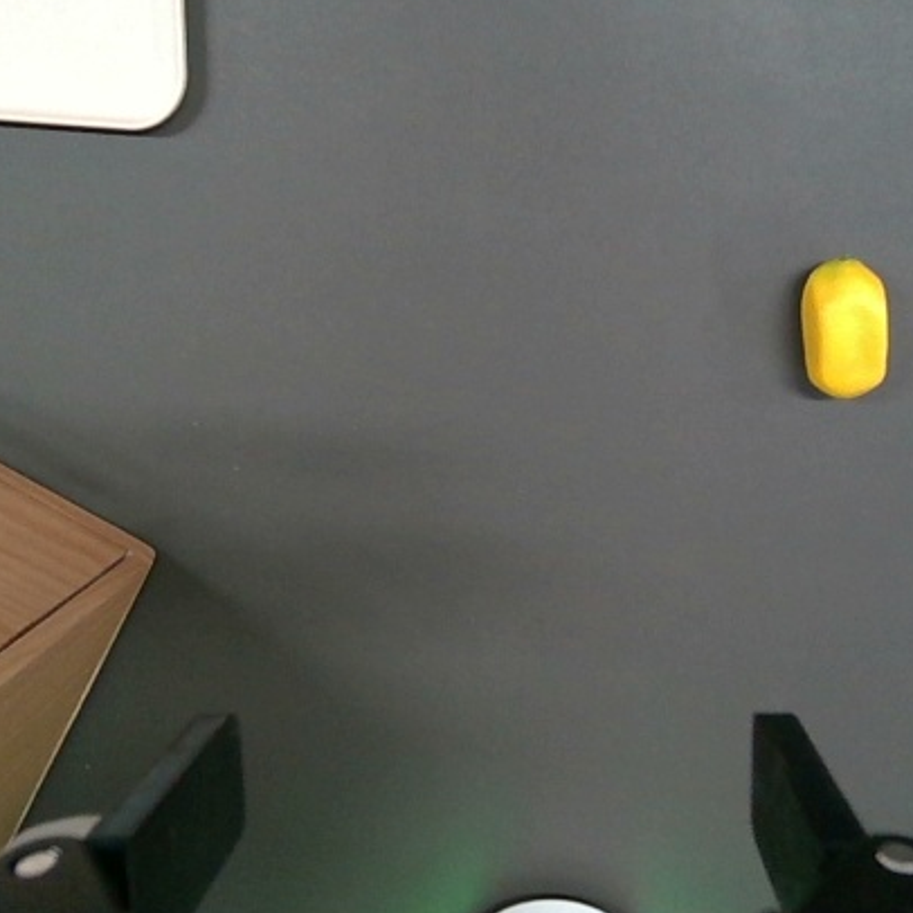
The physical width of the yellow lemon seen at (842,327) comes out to 4.8 cm.
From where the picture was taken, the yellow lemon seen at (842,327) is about 49.1 cm away.
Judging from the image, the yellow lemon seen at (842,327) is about 8.1 cm long.
